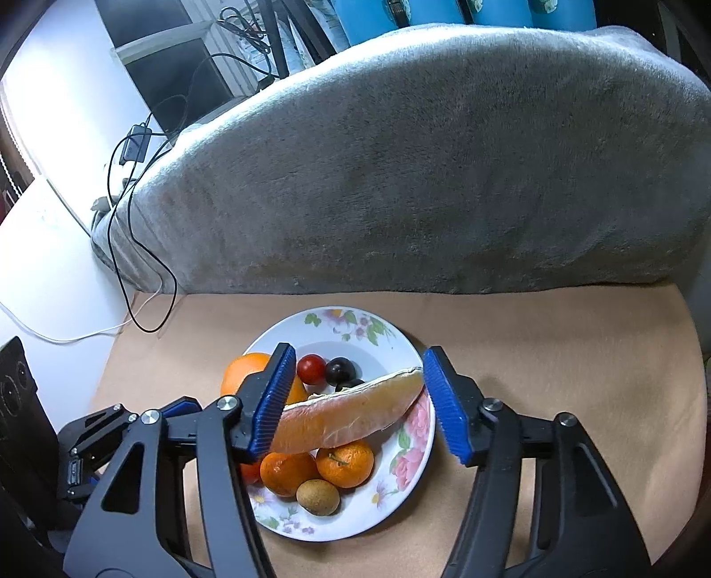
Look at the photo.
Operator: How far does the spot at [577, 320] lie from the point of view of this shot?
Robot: Looks like 156 mm.
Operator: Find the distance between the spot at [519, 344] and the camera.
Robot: 169 mm or so.
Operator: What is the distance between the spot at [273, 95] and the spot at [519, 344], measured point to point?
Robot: It comes to 227 mm.
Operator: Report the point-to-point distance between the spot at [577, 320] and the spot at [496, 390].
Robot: I'd say 85 mm.
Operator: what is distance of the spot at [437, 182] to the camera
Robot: 141 mm or so.
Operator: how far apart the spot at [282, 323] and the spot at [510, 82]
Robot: Just about 233 mm.
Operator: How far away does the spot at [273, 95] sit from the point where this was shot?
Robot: The depth is 124 mm.
